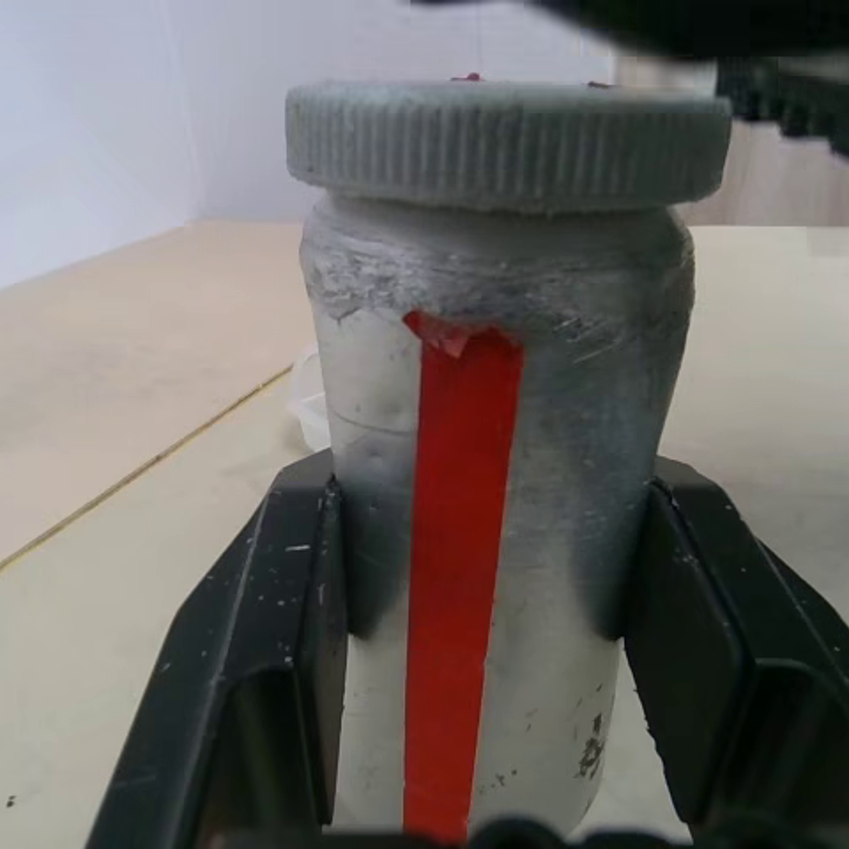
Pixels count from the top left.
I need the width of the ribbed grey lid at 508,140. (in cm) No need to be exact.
approx. 1 centimeter
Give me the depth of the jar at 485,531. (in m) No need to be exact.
approx. 0.07 meters
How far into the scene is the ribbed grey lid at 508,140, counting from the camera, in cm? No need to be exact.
approx. 6 centimeters
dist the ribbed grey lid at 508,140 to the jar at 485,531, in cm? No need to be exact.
approx. 4 centimeters
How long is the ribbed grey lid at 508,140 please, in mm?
approx. 42 millimeters
